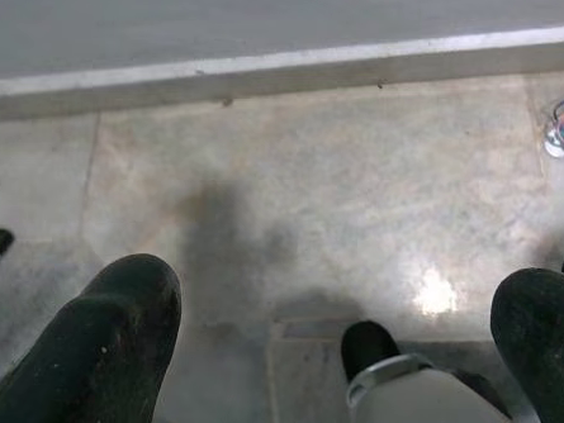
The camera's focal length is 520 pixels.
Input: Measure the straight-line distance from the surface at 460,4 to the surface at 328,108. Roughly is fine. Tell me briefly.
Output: About 0.21 meters, straight-line.
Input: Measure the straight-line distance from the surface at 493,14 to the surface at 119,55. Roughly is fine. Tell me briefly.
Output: About 0.40 meters, straight-line.
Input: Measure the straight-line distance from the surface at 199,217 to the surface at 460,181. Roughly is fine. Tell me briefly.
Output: About 0.34 meters, straight-line.
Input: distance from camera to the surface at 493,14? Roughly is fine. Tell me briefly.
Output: Close to 0.52 meters.
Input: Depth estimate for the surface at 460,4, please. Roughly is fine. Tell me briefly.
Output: Looks like 0.50 meters.
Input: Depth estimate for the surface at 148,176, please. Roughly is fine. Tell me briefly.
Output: 0.70 meters from the camera.
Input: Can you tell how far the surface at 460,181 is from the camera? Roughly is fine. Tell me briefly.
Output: 0.63 meters from the camera.
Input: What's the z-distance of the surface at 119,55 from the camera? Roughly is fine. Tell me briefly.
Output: Approximately 0.58 meters.
